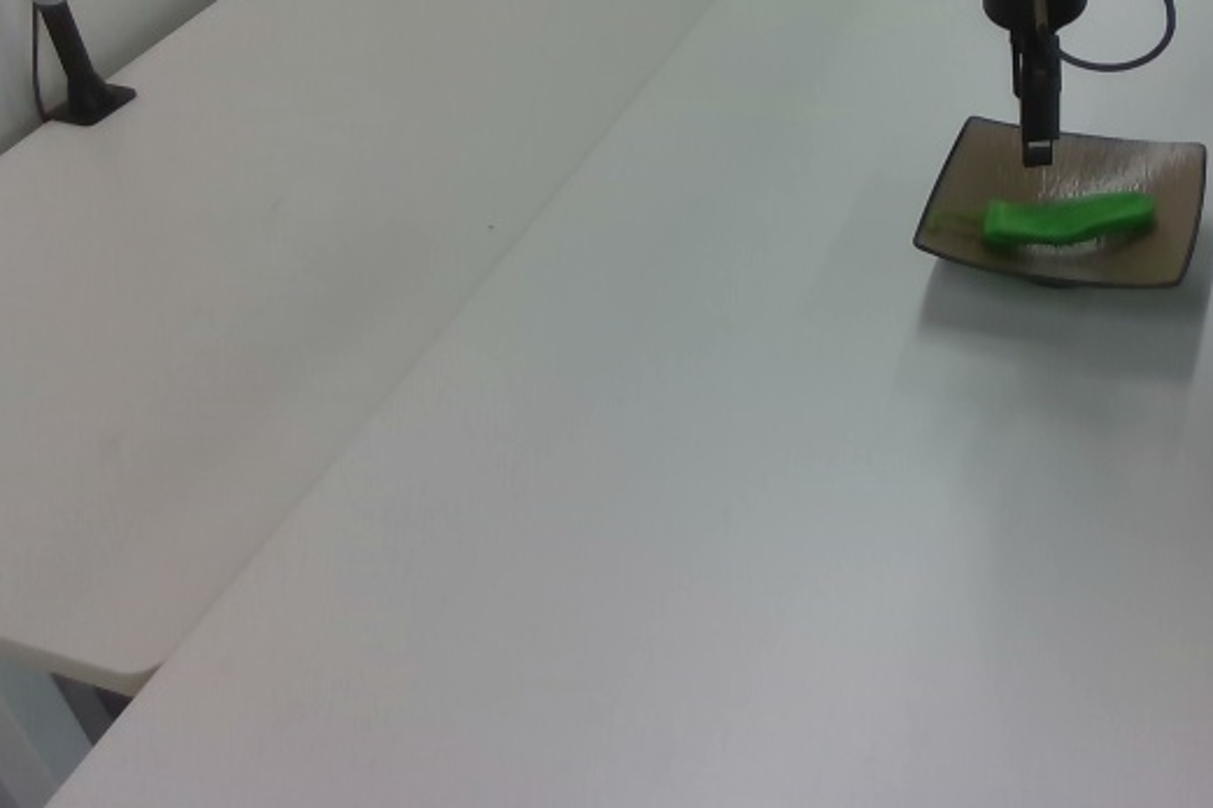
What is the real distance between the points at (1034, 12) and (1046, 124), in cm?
8.4
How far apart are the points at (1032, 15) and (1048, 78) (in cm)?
4.6
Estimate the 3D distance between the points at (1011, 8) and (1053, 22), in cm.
3.2
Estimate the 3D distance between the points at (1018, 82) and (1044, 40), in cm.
4.3
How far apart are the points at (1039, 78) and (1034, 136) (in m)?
0.05
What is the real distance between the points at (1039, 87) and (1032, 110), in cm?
2.0
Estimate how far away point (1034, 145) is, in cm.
106.5
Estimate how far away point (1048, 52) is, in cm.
102.3
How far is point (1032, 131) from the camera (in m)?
1.03
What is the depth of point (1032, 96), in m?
1.01
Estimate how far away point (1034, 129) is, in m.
1.03
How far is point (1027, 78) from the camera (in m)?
1.01
